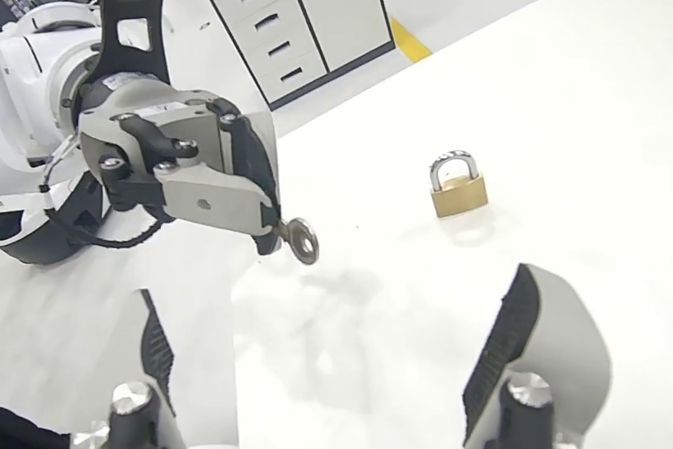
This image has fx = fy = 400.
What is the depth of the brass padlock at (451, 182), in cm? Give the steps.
Real span ~ 4.0 cm
Edge pixels: (432, 188), (480, 175)
Span in pixels = sqrt((480 - 432)**2 + (188 - 175)**2) = 50 px
Distance = focal length * real span / span in pixels = 400 * 4.0 / 50 = 32.0 cm
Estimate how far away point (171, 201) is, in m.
0.172
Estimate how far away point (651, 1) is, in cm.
40.0
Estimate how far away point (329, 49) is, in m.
1.941
